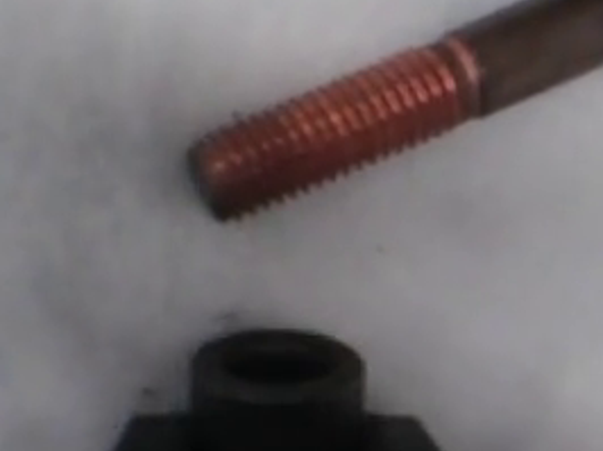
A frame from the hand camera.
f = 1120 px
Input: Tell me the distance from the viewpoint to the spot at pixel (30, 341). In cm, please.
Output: 11.2 centimeters
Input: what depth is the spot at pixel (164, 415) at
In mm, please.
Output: 116 millimeters
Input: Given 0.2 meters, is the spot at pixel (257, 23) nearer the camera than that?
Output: yep
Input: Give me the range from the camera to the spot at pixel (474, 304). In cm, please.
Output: 13.1 centimeters
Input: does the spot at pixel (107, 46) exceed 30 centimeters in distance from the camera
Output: nope
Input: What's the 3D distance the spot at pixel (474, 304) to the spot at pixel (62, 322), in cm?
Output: 4.8 centimeters
